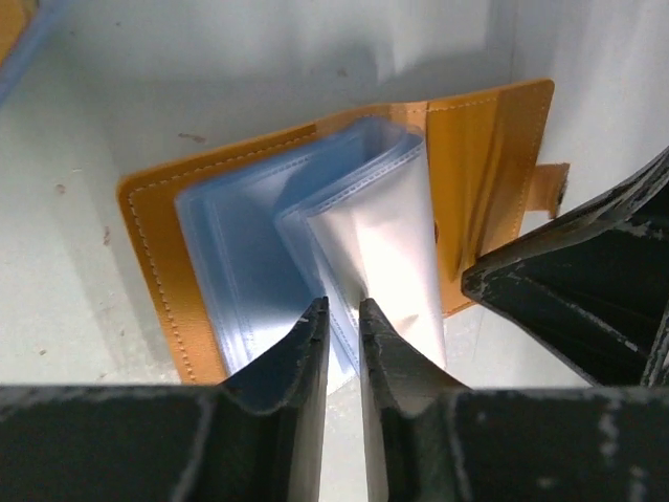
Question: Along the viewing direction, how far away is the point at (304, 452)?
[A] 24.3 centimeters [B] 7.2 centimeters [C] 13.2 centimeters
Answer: B

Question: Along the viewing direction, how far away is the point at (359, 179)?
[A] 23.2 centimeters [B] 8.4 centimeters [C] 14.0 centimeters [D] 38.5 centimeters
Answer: C

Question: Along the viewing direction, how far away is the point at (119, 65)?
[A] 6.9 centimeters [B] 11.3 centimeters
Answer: B

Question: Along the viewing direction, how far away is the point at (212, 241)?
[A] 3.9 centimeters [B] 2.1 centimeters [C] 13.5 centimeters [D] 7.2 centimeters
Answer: C

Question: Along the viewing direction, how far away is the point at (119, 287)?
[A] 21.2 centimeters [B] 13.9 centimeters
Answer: B

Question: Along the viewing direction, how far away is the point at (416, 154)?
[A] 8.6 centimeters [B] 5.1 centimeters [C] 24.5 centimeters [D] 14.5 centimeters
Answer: D

